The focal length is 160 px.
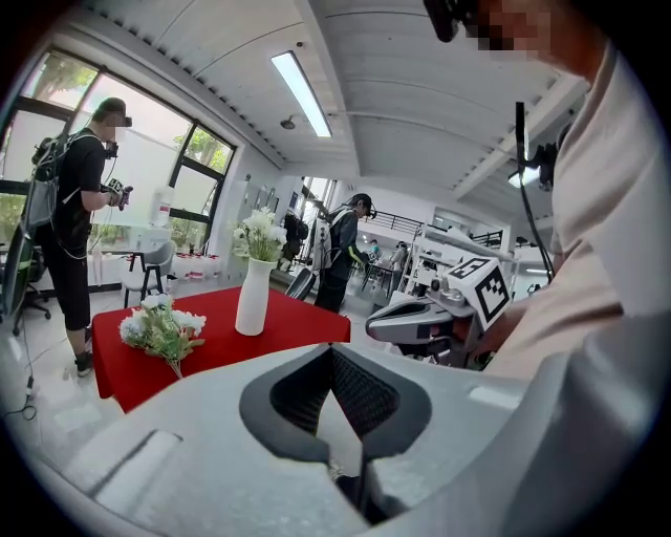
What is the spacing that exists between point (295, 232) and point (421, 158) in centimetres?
310.7

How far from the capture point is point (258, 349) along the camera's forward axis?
39.6cm

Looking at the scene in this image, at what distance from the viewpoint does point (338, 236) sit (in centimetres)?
136.0

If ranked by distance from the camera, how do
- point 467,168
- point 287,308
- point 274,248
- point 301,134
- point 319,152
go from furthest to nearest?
point 319,152 > point 301,134 > point 467,168 > point 287,308 > point 274,248

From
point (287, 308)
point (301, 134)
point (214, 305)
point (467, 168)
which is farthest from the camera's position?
point (301, 134)

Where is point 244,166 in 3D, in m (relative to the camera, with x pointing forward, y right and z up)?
(2.492, -1.628, 1.881)

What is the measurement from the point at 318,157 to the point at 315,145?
0.43 m

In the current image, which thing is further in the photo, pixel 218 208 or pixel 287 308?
pixel 218 208

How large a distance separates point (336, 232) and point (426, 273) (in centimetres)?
183.5

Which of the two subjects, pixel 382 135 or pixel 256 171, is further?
pixel 256 171

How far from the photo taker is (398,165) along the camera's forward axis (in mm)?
2442

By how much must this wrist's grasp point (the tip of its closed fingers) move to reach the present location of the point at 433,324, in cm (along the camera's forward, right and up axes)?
(5.4, 11.4, -1.7)

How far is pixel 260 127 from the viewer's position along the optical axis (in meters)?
2.13

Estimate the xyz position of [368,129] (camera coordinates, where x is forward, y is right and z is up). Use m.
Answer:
(1.805, 0.528, 1.928)

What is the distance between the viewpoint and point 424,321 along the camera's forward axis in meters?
0.17

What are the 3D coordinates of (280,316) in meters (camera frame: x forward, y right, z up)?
(0.627, -0.211, -0.211)

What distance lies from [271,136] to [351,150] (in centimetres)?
160.3

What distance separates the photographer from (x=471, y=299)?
0.15 m

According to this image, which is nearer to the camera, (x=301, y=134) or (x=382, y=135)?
(x=382, y=135)

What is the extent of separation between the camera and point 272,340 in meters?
0.46

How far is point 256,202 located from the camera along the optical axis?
2599 mm

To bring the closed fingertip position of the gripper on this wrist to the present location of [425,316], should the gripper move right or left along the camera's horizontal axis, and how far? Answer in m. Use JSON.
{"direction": "right", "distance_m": 0.107}

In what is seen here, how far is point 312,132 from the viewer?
7.014 ft

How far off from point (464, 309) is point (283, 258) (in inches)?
154.41

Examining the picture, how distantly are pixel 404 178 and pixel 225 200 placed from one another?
11.103ft

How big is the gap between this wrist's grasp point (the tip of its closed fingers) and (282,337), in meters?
0.46

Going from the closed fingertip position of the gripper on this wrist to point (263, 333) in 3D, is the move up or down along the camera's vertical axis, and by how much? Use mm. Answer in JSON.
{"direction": "down", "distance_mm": 171}
